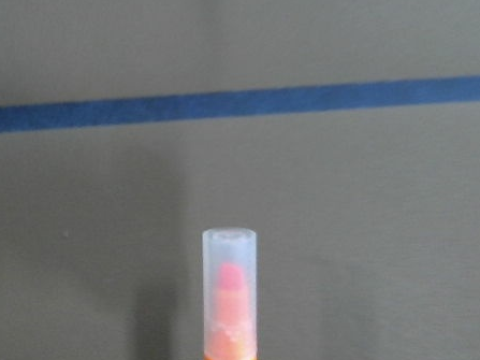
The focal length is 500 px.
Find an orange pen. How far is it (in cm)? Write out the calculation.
Pixel: (228, 247)
Opposite edges: (204, 305), (255, 305)
Apparent span = 255 - 204 = 51 px
Physical span ≈ 1.6 cm
Distance from the camera = focal length × physical span / apparent span = 500 × 1.6 / 51 = 15.7 cm
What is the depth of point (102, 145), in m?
0.192
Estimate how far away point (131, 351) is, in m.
0.193
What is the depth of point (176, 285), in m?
0.193
